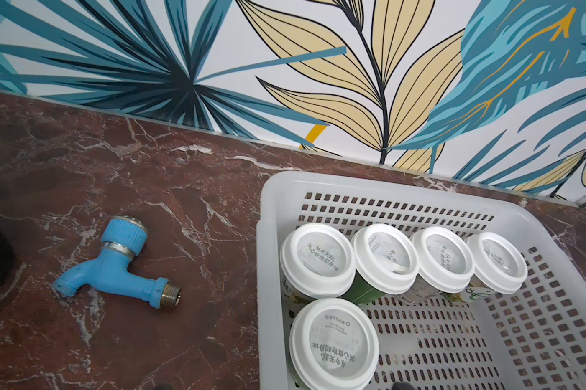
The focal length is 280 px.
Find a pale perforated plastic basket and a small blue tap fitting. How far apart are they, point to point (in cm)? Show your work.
Pale perforated plastic basket: pixel (526, 366), depth ≈ 32.2 cm
Small blue tap fitting: pixel (102, 272), depth ≈ 26.3 cm
Difference in the image plane ≈ 46.1 cm
Depth difference = 32.2 - 26.3 = 5.9 cm
Distance = √(difference in the image plane² + depth difference²) = √(46.1² + 5.9²) = 46.5 cm
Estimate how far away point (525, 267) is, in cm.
32.0
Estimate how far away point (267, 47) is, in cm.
38.2
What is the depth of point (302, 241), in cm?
27.0
